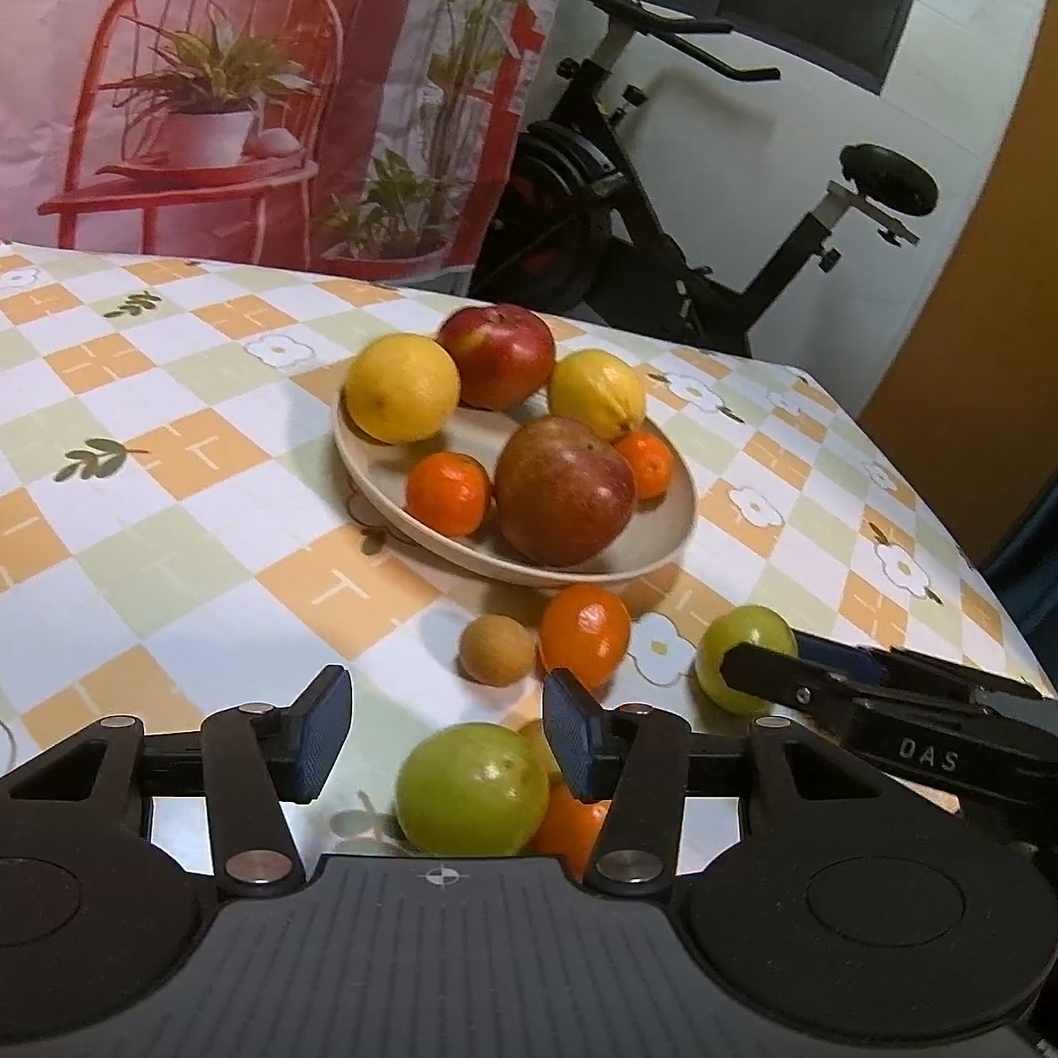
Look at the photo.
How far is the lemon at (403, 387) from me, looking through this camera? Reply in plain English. 29.1cm.
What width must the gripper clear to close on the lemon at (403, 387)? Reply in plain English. Best guess: 5.6cm.
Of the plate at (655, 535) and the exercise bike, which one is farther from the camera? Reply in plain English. I'd go with the exercise bike.
